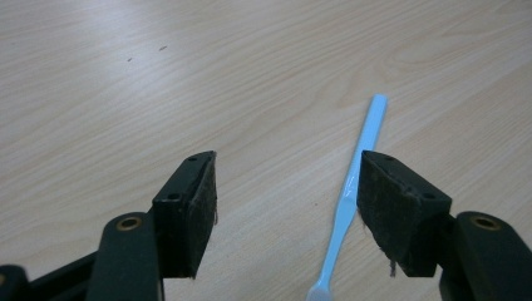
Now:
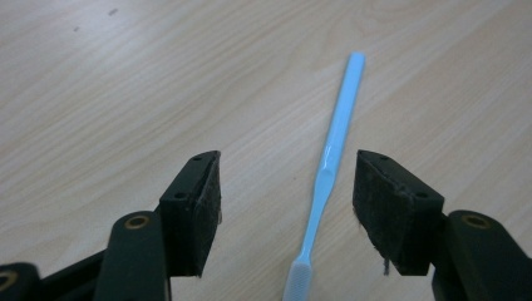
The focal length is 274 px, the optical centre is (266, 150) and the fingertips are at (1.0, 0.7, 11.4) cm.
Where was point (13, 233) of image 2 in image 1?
[40, 230]
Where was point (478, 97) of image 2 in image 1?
[501, 143]
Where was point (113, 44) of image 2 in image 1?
[159, 73]
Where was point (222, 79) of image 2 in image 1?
[253, 109]
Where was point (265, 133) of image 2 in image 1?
[289, 159]
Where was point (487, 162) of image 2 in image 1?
[516, 206]
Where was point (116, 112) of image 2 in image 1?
[152, 129]
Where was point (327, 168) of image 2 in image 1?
[349, 196]
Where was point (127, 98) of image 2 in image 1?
[164, 118]
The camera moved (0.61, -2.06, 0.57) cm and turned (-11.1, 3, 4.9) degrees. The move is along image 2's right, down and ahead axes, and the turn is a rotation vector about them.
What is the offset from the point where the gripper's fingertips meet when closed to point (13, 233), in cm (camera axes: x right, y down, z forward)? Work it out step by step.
Match in image 1: (40, 230)
Lens distortion: small
Corrected for the turn = (40, 230) rotated by (11.1, -3, -4.9) degrees = (31, 196)
Disparity in y = 196 - 233 = -37 px
Pixels from centre = 196 - 150 = 46 px
Depth = (focal length * move down - pixels from centre * move ahead) / disparity = (274 * (-2.06) - 46 * 0.57) / (-37) = (-564.44 - 26.22) / (-37) = -590.66 / (-37) = 16.0 cm
Right of the camera ~ -15.0 cm
Down from the camera ~ 4.9 cm
From the fingertips = (right, down, depth) - fingertips = (-15.0, 4.9, 16.0) - (1.0, 0.7, 11.4) = (-16.0, 4.2, 4.6) cm
Between the fingers? no
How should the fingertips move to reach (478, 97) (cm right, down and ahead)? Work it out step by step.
Match in image 1: (501, 143)
Lens distortion: small
Corrected for the turn = (501, 143) rotated by (11.1, -3, -4.9) degrees = (480, 71)
Disparity in y = 71 - 97 = -26 px
Pixels from centre = 71 - 150 = -79 px
Depth = (focal length * move down - pixels from centre * move ahead) / disparity = (274 * (-2.06) - (-79) * 0.57) / (-26) = (-564.44 - (-45.03)) / (-26) = -519.41 / (-26) = 20.0 cm
Right of the camera ~ 15.7 cm
Down from the camera ~ -4.0 cm
From the fingertips = (right, down, depth) - fingertips = (15.7, -4.0, 20.0) - (1.0, 0.7, 11.4) = (14.7, -4.7, 8.6) cm
Between the fingers? no
